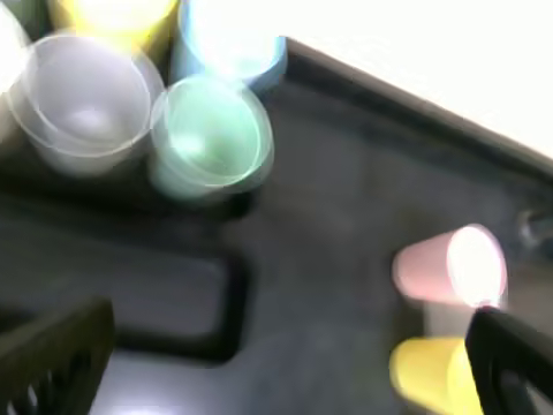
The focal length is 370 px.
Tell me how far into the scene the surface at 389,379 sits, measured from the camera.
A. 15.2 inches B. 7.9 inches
A.

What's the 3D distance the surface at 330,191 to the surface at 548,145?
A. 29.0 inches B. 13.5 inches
B.

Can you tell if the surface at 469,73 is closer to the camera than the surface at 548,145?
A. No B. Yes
B.

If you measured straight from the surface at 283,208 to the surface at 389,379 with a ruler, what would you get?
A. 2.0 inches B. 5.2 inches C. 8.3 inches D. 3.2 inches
C.

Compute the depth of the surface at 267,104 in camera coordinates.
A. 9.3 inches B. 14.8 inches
B.

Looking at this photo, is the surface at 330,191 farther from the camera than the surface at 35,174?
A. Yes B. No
A.

